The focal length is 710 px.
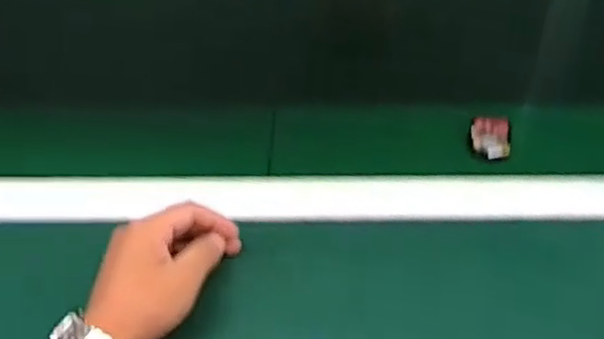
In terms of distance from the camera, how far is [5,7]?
1.170 m

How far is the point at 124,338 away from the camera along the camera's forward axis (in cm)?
46.6

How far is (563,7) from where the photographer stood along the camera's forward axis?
36.37 inches

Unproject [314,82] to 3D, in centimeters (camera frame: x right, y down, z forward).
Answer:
(2.7, -16.1, 132.6)

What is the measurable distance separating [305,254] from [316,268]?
0.016 m

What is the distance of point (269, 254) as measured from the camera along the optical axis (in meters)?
0.587

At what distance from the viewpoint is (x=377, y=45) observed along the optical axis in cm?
123.7

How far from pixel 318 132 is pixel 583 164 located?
1.103 ft

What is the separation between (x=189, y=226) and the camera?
20.58 inches

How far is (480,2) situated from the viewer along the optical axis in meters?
1.074

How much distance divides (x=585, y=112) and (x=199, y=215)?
0.373m

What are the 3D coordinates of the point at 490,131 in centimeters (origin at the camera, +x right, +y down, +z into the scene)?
(16.9, -3.3, 62.7)

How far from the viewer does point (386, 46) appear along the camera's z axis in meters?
1.226

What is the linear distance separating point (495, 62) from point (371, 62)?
0.247 meters

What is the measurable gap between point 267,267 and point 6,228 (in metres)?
0.212

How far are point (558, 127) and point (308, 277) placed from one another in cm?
29.0

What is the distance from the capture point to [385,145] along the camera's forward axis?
32.59 inches
